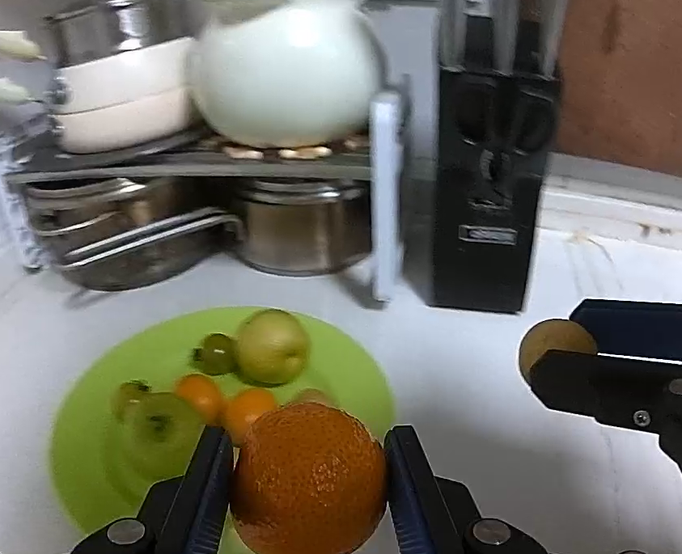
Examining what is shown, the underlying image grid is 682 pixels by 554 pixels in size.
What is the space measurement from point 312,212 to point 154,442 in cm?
24.5

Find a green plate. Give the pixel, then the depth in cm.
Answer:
[87, 443], 27.5 cm

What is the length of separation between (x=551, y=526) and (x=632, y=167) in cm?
42.6

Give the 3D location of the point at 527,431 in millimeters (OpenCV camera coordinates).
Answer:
(123, 98, 297)

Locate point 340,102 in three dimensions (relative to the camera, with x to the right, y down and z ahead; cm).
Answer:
(0.1, -12.6, 34.4)

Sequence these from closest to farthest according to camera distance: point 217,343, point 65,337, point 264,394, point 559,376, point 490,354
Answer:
1. point 559,376
2. point 264,394
3. point 217,343
4. point 490,354
5. point 65,337

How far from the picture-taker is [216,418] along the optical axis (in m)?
0.290

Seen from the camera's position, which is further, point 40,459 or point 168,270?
point 168,270

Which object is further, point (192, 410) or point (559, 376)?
point (192, 410)

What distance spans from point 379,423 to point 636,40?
0.435m

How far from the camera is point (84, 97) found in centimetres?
38.0

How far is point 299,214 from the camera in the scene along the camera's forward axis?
0.426m

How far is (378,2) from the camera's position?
469 mm

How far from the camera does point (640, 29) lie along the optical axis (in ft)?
1.260

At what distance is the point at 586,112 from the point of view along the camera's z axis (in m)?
0.445

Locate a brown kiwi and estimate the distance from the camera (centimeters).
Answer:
(557,344), 14.7 centimeters

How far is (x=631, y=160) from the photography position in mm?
457

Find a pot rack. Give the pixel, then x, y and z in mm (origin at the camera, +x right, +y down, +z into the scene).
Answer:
(217, 160), at (-95, -92, 373)

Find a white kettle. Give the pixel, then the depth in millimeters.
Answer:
[285, 71], 322 millimeters

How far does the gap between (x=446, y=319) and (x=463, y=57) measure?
0.206 m

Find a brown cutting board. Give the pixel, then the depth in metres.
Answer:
(645,6), 0.370 metres

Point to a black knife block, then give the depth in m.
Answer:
[492,184], 0.357 m

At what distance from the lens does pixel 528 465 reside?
273mm
